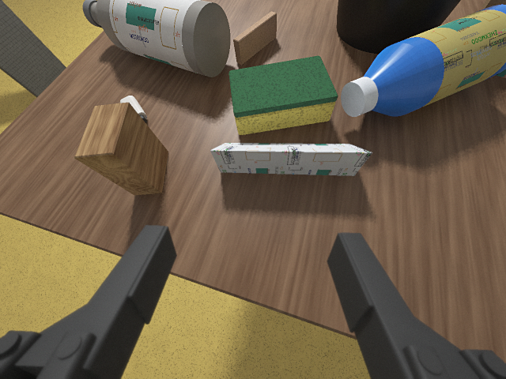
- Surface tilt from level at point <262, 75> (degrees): 0
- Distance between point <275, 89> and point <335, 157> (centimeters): 9
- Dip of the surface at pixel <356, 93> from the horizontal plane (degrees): 90
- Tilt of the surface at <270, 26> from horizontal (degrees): 90
